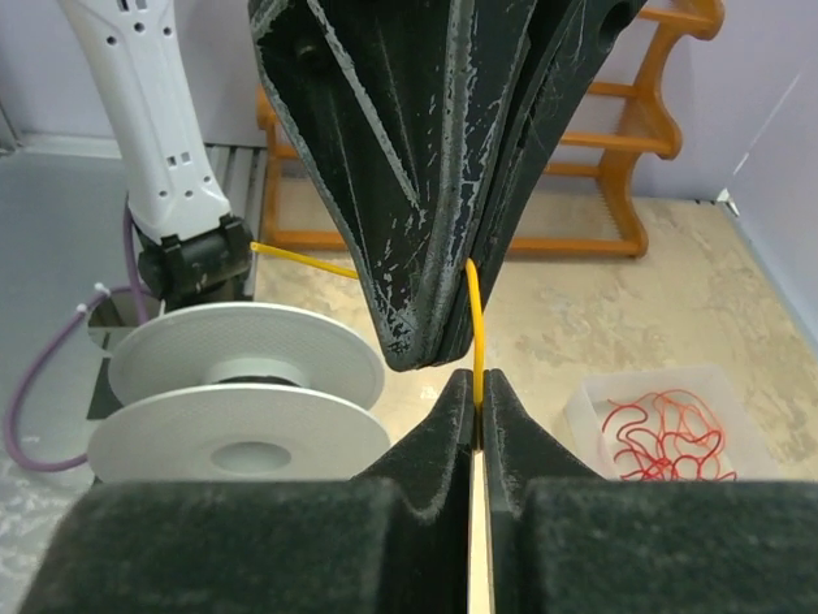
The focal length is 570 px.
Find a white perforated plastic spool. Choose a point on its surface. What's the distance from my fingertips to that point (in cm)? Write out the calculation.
Where the fingertips would meet: at (477, 379), depth ~ 15.0 cm
White perforated plastic spool: at (230, 432), depth ~ 36.2 cm
Forward = object depth - fingertip depth = 36.2 - 15.0 = 21.2 cm
Right of the fingertips ~ -16.2 cm
Down from the fingertips ~ 5.6 cm
Distance = sqrt(forward**2 + right**2 + down**2) = sqrt(21.2**2 + (-16.2)**2 + 5.6**2) = 27.3 cm
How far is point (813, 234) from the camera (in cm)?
79.4
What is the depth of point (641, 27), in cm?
71.4
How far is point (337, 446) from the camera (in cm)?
40.3
